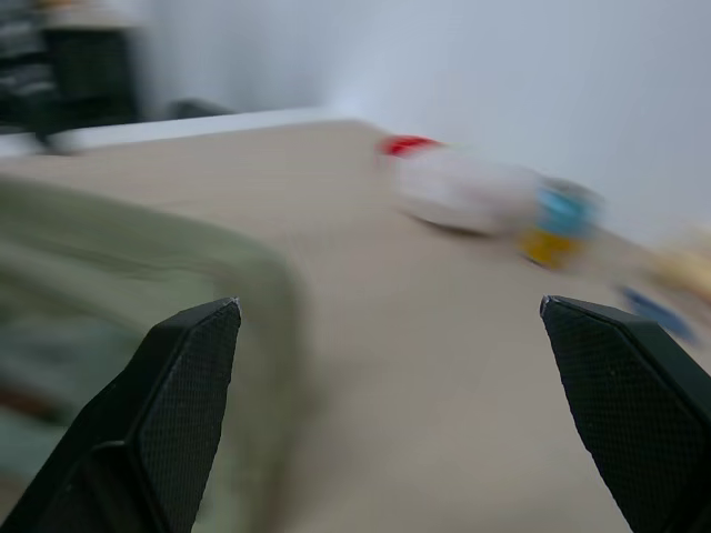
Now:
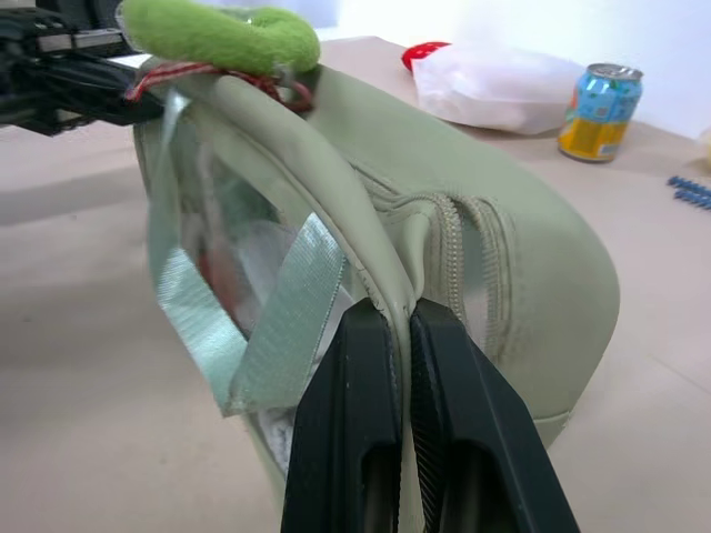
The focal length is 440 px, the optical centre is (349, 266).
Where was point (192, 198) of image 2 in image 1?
hidden
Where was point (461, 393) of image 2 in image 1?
on the gripper
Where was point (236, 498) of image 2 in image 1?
out of view
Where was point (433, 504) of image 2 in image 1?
on the gripper
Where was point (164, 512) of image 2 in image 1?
out of view
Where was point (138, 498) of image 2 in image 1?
out of view
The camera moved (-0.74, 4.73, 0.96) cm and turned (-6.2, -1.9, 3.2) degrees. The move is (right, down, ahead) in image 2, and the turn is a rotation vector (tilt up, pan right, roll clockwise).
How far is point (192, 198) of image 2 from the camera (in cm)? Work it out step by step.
Same point in image 1: hidden, so can't triangulate
Depth by eye ≈ 20.5 cm
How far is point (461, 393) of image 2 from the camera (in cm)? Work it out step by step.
Same point in image 1: it moves with the camera, so can't triangulate
Depth by eye ≈ 6.6 cm
